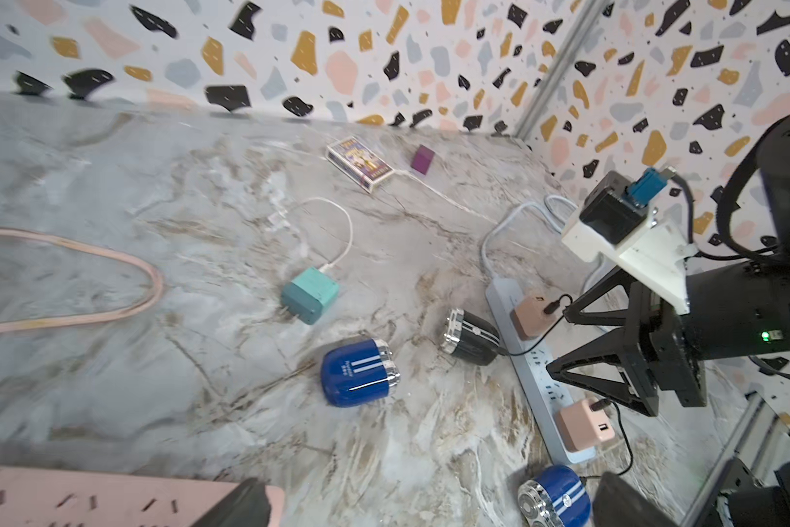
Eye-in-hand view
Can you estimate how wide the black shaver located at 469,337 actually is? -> The black shaver located at 469,337: about 5.1 cm.
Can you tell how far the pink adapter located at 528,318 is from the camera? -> Depth: 39.5 cm.
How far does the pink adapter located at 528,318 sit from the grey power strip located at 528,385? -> It comes to 7.5 cm.
